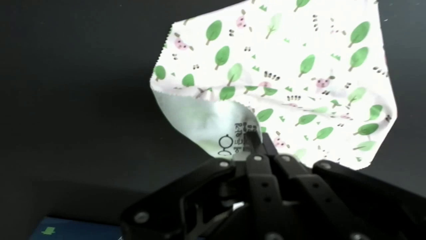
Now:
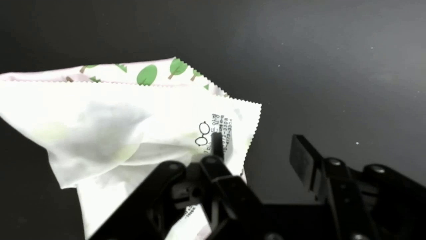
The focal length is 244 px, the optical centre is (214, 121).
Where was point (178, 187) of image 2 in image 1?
on the gripper
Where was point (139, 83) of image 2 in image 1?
[299, 5]
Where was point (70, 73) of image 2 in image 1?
[244, 7]
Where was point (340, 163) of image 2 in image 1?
on the gripper
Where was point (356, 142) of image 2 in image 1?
out of view
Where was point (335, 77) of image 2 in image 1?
out of view
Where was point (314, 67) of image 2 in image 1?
out of view
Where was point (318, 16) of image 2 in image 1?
out of view
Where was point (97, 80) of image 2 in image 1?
[265, 9]
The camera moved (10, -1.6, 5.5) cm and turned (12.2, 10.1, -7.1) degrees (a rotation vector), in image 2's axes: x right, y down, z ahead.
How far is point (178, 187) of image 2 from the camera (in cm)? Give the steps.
In image 1: it moves with the camera, so can't triangulate
Depth by eye ≈ 11.0 cm
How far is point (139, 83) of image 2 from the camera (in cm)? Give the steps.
In image 1: (299, 5)
Lens distortion: small
Corrected for the turn = (299, 5) rotated by (-12.2, -10.1, 7.1) degrees = (258, 75)
Shift in x = 258 − 139 = 119 px
Pixels from centre = 258 − 214 = 44 px
Depth = (focal length × move right − pixels from centre × move ahead) ÷ shift = (244 × 10 − 44 × 5.5) ÷ 119 = (2440 − 242) ÷ 119 = 2198 ÷ 119 = 18.5 cm
